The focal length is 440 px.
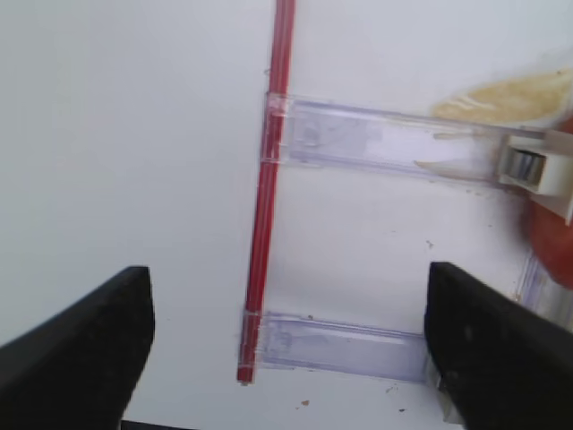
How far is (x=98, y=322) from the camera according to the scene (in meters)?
0.090

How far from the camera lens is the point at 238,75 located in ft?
0.794

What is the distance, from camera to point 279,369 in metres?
0.294

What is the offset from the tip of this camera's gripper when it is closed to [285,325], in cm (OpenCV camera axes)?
(-0.3, 5.7, 16.3)

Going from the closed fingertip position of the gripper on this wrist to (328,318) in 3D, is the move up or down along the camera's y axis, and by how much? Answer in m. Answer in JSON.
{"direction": "down", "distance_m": 0.051}

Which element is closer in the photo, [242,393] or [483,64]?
[483,64]

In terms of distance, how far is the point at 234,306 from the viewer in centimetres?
28.2

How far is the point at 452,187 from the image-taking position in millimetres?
254

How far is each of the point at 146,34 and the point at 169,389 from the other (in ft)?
0.749

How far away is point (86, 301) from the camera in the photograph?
0.096m

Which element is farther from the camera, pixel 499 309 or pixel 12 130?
pixel 12 130

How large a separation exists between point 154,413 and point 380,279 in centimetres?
18.4

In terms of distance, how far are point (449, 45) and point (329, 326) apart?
0.181 metres

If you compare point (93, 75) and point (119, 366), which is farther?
point (93, 75)

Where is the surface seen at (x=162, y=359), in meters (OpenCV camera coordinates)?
(-0.084, 0.110, 0.295)

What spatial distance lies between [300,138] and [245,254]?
0.080 meters

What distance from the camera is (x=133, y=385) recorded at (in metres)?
0.109

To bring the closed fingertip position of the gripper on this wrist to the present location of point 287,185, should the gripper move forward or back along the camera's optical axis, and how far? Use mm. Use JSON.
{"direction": "forward", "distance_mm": 137}

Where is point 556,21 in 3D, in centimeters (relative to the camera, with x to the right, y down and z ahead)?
(13.9, -8.9, 22.8)

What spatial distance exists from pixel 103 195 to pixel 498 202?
0.763ft

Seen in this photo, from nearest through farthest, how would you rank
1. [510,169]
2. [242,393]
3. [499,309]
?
[499,309]
[510,169]
[242,393]

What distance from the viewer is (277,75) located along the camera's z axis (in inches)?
9.49

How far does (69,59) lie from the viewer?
0.798 feet

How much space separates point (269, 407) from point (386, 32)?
25.0 cm

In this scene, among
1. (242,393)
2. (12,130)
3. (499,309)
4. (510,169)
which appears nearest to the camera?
(499,309)

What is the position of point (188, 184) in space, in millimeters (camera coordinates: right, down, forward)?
(-59, -6, 260)

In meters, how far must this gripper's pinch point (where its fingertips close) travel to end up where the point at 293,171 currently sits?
0.141
